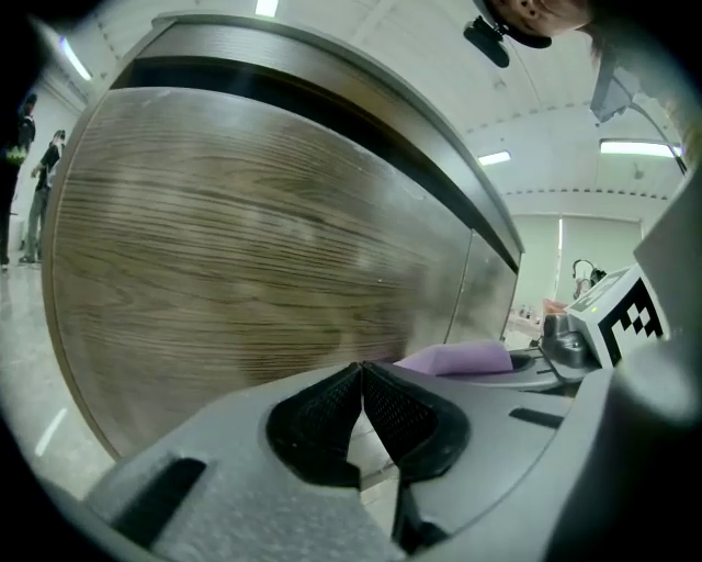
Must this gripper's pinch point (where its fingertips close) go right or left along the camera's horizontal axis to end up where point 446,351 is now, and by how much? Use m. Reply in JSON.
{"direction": "right", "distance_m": 0.073}

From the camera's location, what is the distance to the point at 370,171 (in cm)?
10.1

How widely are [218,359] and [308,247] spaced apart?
3.28 inches

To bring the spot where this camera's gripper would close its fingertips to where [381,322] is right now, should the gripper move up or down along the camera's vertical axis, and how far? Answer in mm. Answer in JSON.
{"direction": "up", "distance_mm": 20}

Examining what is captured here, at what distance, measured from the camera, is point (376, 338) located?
130 millimetres

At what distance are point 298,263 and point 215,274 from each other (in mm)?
44

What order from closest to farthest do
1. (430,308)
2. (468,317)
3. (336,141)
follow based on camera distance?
(336,141)
(430,308)
(468,317)

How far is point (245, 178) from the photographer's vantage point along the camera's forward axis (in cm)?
6.7

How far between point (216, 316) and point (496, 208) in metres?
0.371

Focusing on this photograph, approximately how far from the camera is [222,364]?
7.4 cm

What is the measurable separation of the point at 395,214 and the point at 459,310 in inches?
6.32

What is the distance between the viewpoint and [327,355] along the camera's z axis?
109 mm

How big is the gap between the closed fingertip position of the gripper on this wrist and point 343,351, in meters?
0.018

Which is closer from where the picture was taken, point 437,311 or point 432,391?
point 432,391

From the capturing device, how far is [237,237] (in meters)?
0.071

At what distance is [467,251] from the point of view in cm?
18.7

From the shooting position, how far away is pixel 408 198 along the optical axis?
0.122 metres

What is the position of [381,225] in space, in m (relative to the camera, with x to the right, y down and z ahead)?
(0.017, -0.039, 0.113)

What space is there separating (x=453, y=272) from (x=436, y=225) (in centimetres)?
6.3

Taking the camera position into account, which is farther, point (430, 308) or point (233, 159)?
point (430, 308)

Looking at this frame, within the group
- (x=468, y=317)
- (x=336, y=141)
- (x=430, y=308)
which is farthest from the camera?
(x=468, y=317)

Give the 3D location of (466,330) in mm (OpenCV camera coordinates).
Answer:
(173, 79, 229)

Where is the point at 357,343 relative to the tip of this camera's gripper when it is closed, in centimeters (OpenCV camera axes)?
(-0.8, -0.6, 1.0)

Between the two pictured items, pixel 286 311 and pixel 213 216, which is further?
pixel 286 311

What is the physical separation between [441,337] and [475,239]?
0.458 ft

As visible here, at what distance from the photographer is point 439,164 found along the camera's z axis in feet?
0.431

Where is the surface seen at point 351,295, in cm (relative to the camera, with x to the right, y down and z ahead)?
(-0.4, 1.0, 11.1)
